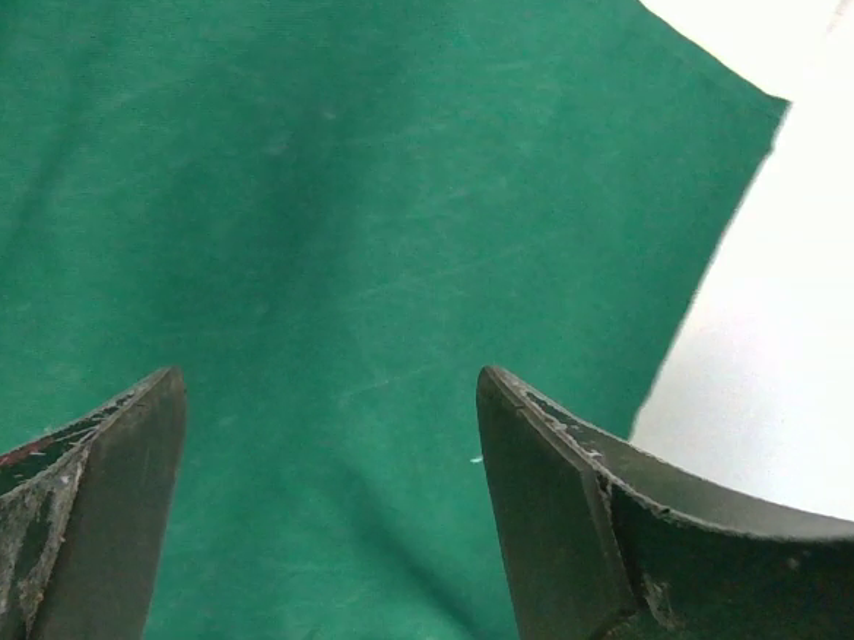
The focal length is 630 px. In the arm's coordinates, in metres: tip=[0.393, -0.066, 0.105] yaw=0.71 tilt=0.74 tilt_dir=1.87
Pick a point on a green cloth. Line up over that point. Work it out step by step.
Green cloth: at (327, 171)
Where the gripper would land: (258, 310)
Gap right in the image ≈ 0.026 m
Gap up in the image ≈ 0.047 m
Image right, in the arm's axes = (cos(yaw), sin(yaw)) = (cos(0.71), sin(0.71)) = (0.758, 0.652)
Image up, in the arm's axes = (-sin(yaw), cos(yaw)) = (-0.652, 0.758)
Move = gap right × image right + gap up × image up = 0.026 × (0.758, 0.652) + 0.047 × (-0.652, 0.758) = (-0.011, 0.053) m
Target = tip + move = (0.393, -0.066) + (-0.011, 0.053) = (0.382, -0.013) m
Distance to move = √((-0.011)² + 0.053²) = 0.054 m
Lined up before moving (within 0.02 m)? 0.054 ≥ 0.02, so no
